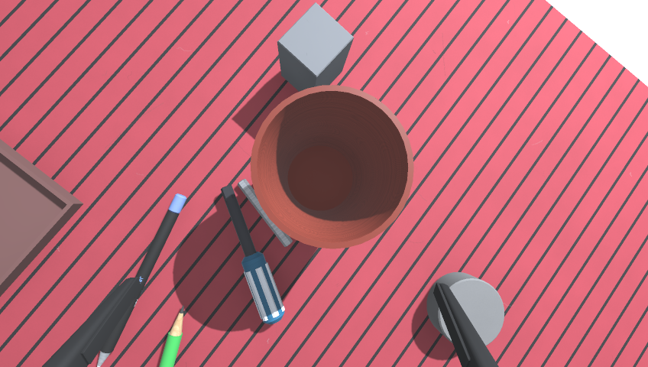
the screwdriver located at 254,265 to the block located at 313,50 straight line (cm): 15.1
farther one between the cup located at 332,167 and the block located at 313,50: cup
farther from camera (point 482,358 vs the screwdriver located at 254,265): screwdriver located at 254,265
